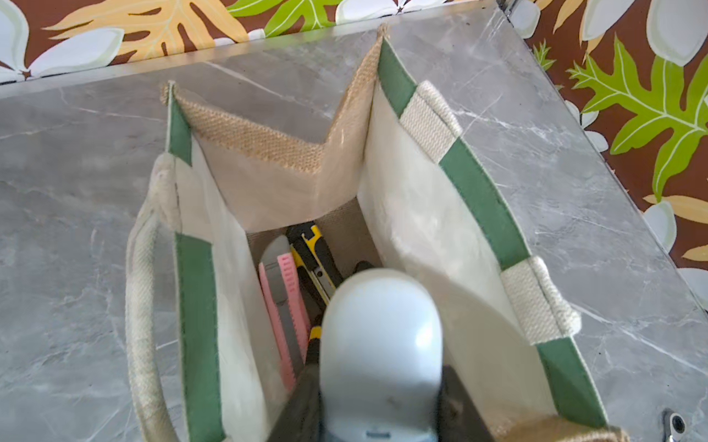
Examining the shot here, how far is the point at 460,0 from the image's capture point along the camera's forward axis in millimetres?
615

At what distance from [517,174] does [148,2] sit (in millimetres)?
500

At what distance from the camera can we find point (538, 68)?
0.571 meters

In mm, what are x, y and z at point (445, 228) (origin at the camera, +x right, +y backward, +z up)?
(64, -256, -4)

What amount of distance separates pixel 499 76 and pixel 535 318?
0.461m

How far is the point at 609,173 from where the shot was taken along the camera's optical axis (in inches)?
20.79

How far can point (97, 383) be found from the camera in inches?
13.82

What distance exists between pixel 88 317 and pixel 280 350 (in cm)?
17.9

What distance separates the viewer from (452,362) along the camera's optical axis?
29.6cm

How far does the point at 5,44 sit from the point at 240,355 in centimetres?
43.5

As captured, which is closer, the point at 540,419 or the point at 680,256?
the point at 540,419

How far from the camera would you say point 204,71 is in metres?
0.466

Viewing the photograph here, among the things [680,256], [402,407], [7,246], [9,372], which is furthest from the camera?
[680,256]

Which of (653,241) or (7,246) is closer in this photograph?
(7,246)

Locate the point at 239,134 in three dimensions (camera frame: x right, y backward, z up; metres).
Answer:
(-0.063, -0.206, 0.046)

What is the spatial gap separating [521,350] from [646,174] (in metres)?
0.497

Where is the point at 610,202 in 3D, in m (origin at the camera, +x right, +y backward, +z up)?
(0.368, -0.506, 0.026)

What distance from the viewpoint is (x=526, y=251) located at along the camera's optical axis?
19.5 centimetres

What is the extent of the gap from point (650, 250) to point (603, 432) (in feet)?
1.465

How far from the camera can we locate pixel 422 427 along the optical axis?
0.269 ft

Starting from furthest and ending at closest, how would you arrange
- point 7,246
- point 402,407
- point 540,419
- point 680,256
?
point 680,256 > point 7,246 > point 540,419 > point 402,407

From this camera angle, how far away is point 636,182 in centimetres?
55.6

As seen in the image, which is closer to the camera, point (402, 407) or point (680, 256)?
point (402, 407)
